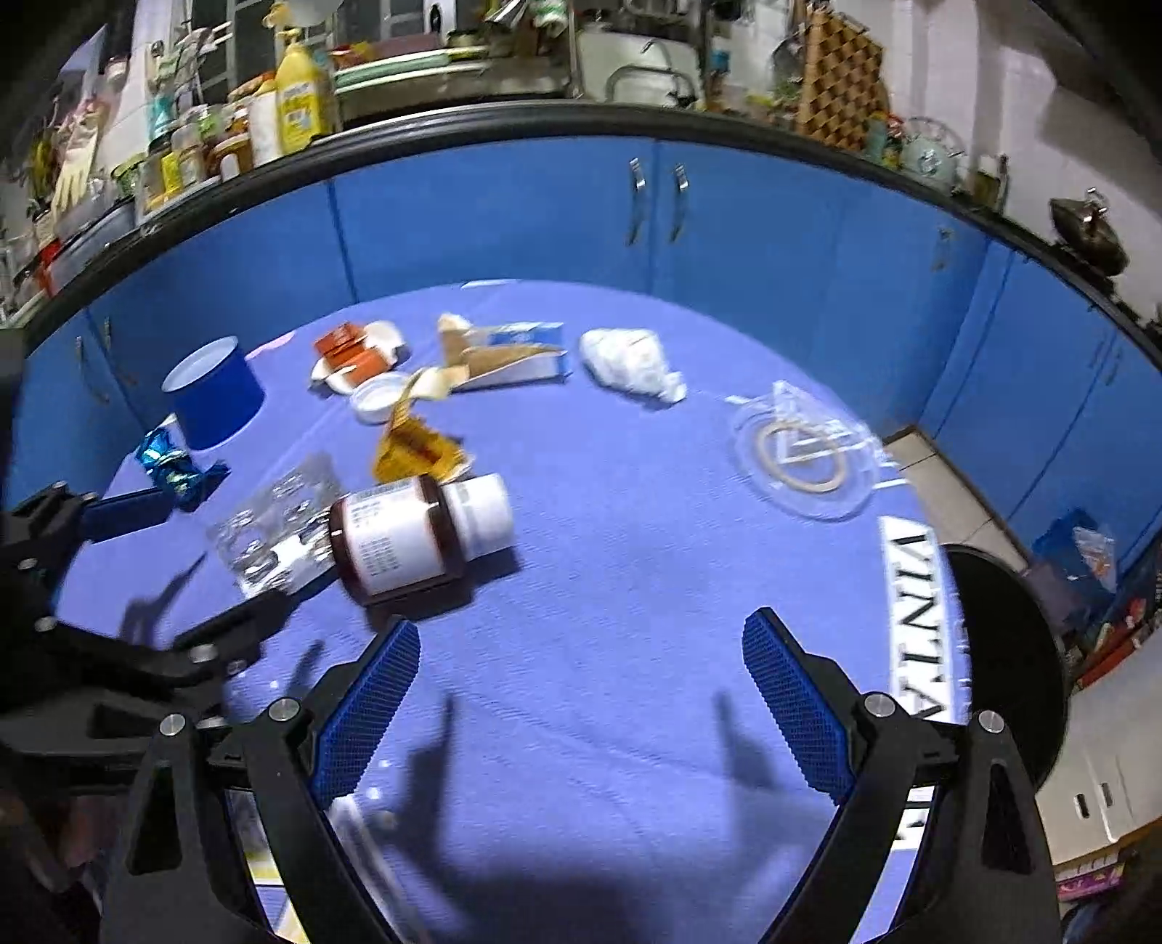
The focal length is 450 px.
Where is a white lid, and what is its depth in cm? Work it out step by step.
Pixel: (481, 513)
Endpoints: (471, 479), (495, 550)
Span in the image = √((495 − 471)² + (550 − 479)²) = 75 px
True span ≈ 2.8 cm
Depth = focal length × true span ÷ span in the image = 450 × 2.8 ÷ 75 = 16.8 cm
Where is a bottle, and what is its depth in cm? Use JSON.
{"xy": [409, 536], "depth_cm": 14.4}
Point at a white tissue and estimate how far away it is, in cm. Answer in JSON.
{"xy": [627, 359], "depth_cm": 24.9}
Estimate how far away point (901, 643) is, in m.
0.150
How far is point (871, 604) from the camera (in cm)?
16.5
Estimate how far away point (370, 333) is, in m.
0.285
